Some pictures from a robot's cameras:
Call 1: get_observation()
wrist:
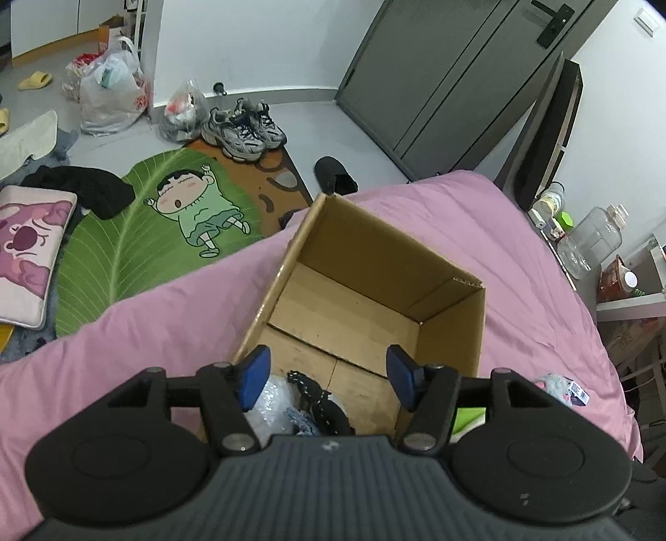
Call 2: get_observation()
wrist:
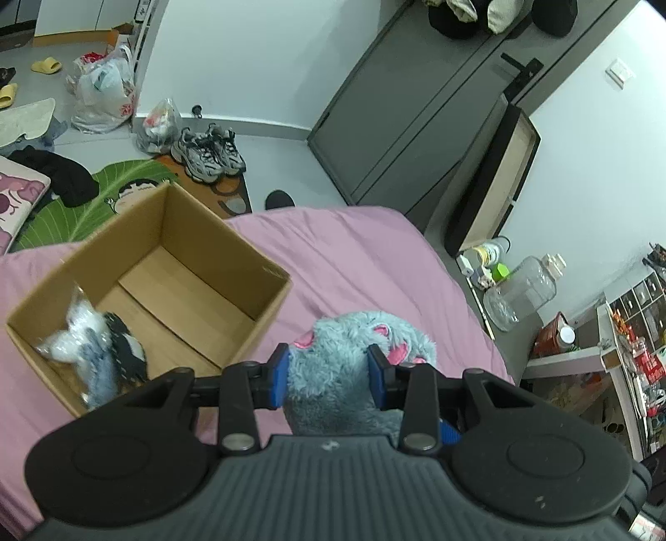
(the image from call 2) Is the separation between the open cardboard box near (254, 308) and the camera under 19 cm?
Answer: No
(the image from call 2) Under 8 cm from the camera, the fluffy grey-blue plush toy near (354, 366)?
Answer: No
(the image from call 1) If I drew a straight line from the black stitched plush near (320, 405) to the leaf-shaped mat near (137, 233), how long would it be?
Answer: 74.8 cm
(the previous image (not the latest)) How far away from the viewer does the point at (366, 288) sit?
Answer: 29.3 cm
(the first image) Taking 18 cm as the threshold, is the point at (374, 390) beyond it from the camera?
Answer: Yes
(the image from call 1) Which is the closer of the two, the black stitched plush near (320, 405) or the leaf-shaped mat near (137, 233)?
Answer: The black stitched plush
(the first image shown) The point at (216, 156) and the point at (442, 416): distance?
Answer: 104.5 cm
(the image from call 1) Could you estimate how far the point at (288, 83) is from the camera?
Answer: 115.8 cm
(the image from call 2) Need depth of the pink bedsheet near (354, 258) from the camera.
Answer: 46.8 cm
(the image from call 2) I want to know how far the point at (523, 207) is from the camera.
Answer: 86.8 cm
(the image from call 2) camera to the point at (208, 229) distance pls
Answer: 27.1 cm
